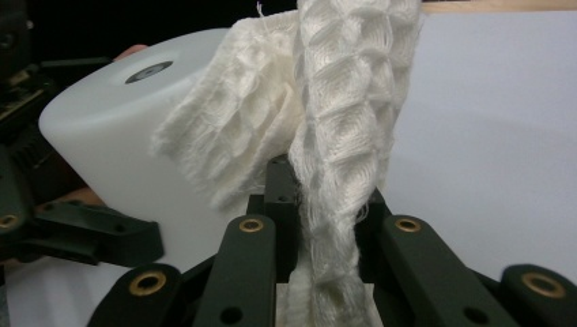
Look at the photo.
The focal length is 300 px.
I'm checking: the cloth located at (334, 136) further than 10 cm from the camera? no
ok so the spot at (387, 85) and the spot at (466, 168), which one is further away from the camera in this shot spot at (466, 168)
At what distance from the camera does the spot at (508, 127) appear in centimetres? 20.1
How much distance separates the camera from the spot at (475, 89) in centimetres? 23.9
the depth at the spot at (238, 131) in centimetres? 9.8
Distance of the spot at (60, 252) from the lens in centimetres? 10.3
